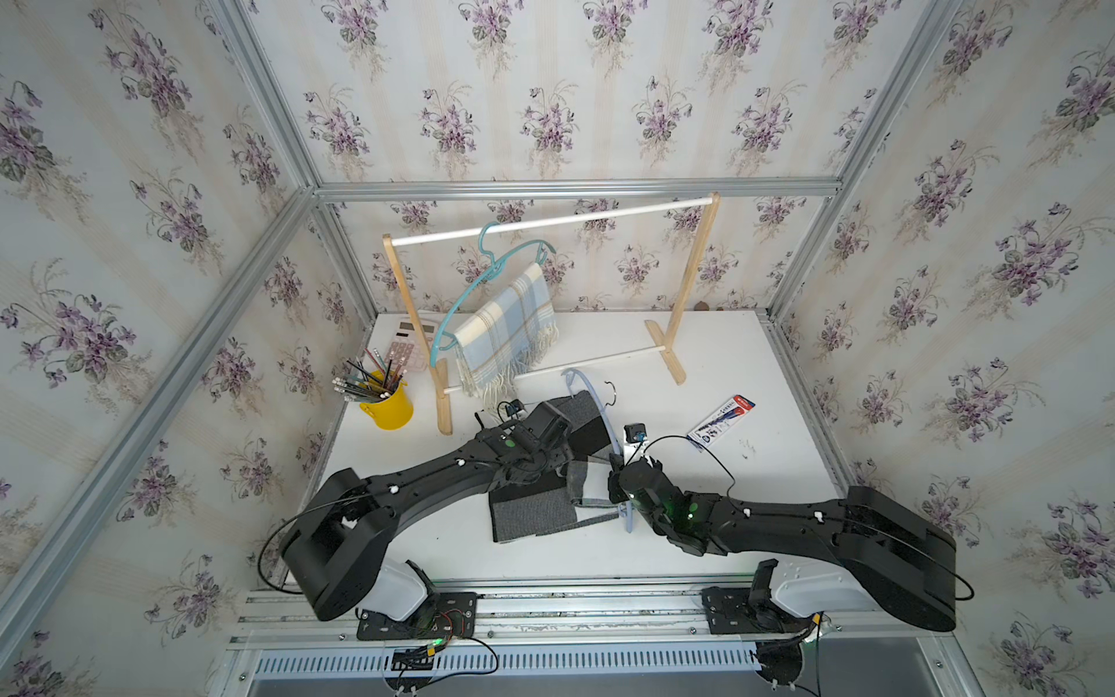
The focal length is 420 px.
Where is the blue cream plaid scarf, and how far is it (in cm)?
(511, 339), 91.5 cm
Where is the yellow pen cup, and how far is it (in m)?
(394, 412), 0.926 m
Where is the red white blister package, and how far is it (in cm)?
(738, 406), 101.0 cm
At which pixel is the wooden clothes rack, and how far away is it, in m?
(669, 349), 1.129 m
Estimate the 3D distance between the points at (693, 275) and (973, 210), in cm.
46.0
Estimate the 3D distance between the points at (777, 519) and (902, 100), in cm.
84.1
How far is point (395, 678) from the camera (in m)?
0.700
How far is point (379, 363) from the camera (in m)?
0.947
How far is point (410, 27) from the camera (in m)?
0.756
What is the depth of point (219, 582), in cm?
72.0
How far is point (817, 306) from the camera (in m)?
1.093
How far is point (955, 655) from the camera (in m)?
0.720
